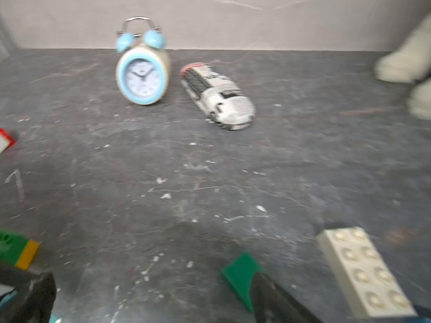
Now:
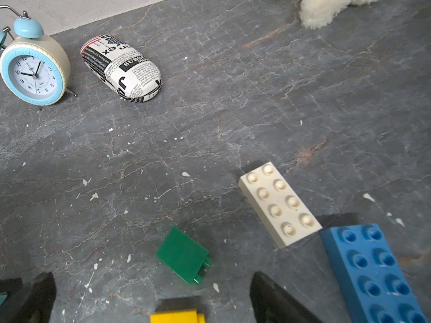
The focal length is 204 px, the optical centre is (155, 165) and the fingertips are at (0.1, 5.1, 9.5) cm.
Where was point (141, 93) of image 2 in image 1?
[232, 122]
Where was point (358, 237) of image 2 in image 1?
out of view
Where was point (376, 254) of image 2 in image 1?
out of view
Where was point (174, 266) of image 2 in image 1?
[241, 292]
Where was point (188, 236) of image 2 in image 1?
[258, 268]
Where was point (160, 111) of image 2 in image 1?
[243, 143]
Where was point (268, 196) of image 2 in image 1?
[355, 260]
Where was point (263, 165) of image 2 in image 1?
[352, 228]
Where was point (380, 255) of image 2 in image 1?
out of view
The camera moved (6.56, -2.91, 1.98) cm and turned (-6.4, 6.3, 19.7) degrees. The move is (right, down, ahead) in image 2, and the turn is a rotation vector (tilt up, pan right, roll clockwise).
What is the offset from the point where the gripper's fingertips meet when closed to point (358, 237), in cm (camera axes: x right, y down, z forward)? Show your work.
Match in image 1: out of view, so can't triangulate
Depth ≈ 15.2 cm
Right of the camera ≈ 15.3 cm
Down from the camera ≈ 5.0 cm
Offset = (right, down, depth) − fingertips = (15.3, 5.0, 15.2) − (0.1, 5.1, 9.5) = (15.2, -0.1, 5.7) cm
Between the fingers? no
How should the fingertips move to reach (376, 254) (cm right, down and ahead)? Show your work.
Match in image 1: out of view, so can't triangulate
Depth ≈ 14.4 cm
Right of the camera ≈ 15.7 cm
Down from the camera ≈ 5.9 cm
Offset = (right, down, depth) − fingertips = (15.7, 5.9, 14.4) − (0.1, 5.1, 9.5) = (15.6, 0.8, 4.9) cm
Between the fingers? no
